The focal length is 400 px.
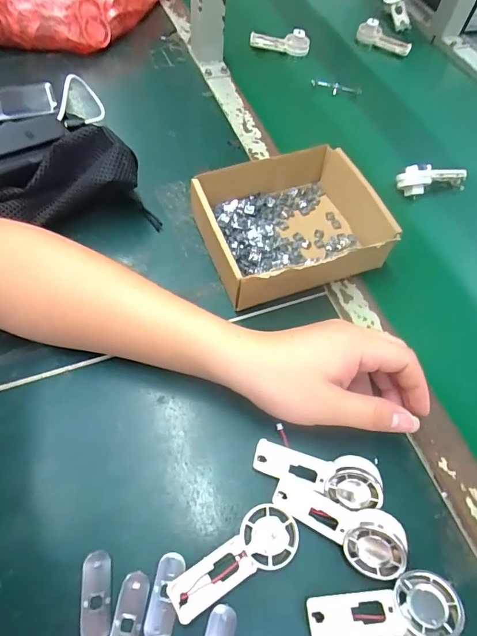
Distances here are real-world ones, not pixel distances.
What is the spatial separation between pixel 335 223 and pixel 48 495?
37.0cm

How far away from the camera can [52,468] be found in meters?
0.308

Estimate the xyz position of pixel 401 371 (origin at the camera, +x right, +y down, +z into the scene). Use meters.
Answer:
(0.123, 0.040, 0.305)

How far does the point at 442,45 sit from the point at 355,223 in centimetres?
53.2

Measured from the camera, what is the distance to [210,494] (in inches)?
12.02

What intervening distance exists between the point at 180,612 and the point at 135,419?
0.136 metres

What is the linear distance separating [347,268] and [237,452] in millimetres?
201

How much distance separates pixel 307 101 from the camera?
63.9 cm

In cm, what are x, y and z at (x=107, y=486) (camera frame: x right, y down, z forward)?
(-9.9, 12.7, 30.5)

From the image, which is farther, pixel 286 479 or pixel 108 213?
pixel 108 213

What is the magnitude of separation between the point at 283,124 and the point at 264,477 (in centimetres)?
62.0

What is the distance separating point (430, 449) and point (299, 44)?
2.057 ft

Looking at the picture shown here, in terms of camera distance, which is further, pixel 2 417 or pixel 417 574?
pixel 2 417

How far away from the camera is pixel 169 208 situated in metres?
0.440

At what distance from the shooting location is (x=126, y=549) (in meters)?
0.283

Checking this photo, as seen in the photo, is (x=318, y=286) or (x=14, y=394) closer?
(x=14, y=394)

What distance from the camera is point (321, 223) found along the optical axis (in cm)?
44.5

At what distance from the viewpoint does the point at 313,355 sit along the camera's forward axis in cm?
29.1

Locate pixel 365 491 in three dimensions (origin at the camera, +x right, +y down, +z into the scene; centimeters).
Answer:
(9.6, 13.1, 30.4)

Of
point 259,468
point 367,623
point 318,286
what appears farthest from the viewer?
point 318,286

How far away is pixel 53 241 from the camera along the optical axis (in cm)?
32.2

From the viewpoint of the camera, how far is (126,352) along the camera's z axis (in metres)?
0.322

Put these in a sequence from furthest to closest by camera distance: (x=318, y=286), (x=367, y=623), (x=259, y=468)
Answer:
(x=318, y=286) → (x=259, y=468) → (x=367, y=623)
